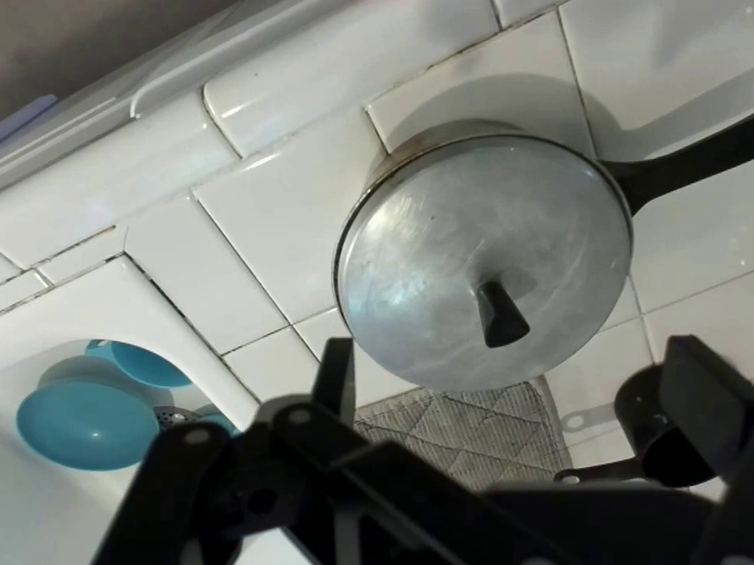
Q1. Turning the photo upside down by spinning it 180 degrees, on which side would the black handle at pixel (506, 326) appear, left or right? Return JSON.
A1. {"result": "left"}

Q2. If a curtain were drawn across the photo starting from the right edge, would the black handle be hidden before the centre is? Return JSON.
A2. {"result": "yes"}

